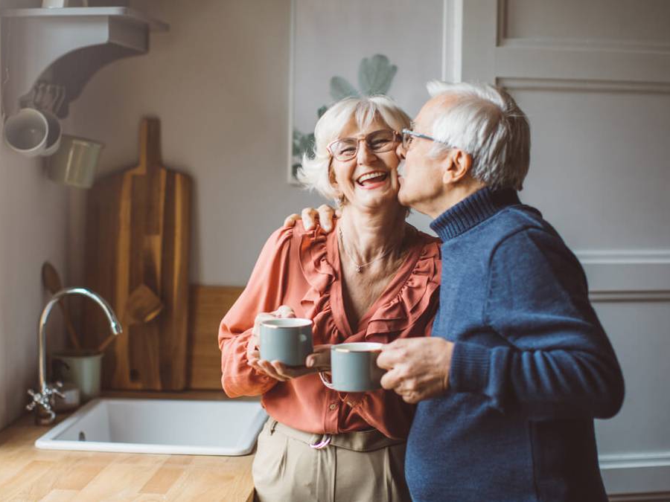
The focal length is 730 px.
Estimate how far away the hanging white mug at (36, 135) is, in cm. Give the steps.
Opposite edges: (3, 132), (62, 132)
Physical size ~ 14.7 cm
Apparent size = 62 - 3 = 59 px
Depth = focal length * physical size / apparent size = 730 * 14.7 / 59 = 181.9 cm
